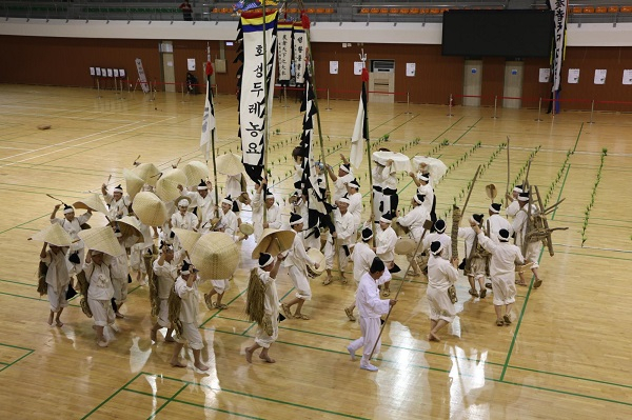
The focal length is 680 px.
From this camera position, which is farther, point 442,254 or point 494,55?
point 494,55

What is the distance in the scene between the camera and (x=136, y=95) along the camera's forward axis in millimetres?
35000

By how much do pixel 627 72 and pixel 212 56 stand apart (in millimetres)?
19299

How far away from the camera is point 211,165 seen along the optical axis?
19.5 m

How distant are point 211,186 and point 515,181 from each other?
8.67 metres

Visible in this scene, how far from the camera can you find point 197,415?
7961mm

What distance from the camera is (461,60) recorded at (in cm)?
3016

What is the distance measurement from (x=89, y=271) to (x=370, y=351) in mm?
3987

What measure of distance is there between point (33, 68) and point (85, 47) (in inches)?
169

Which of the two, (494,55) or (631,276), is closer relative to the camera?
(631,276)

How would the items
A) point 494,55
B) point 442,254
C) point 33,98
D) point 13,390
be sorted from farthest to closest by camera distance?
point 33,98, point 494,55, point 442,254, point 13,390

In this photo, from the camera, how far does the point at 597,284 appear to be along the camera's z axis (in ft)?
37.4

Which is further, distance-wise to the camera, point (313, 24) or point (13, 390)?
point (313, 24)

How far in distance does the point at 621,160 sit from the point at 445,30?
36.3 ft

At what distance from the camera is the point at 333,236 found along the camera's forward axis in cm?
1159

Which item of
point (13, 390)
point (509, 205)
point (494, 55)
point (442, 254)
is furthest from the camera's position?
point (494, 55)

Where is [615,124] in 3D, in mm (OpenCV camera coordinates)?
(11341, -3229, 25625)

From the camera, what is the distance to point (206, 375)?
8.77 meters

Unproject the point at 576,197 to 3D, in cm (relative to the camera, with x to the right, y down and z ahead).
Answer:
(629, -31, 1634)

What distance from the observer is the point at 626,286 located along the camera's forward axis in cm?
1127

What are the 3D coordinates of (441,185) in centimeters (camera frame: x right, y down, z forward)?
(324, -62, 1744)

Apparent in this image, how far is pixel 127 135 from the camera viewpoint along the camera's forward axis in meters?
24.7

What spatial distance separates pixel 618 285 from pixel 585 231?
2.79 m
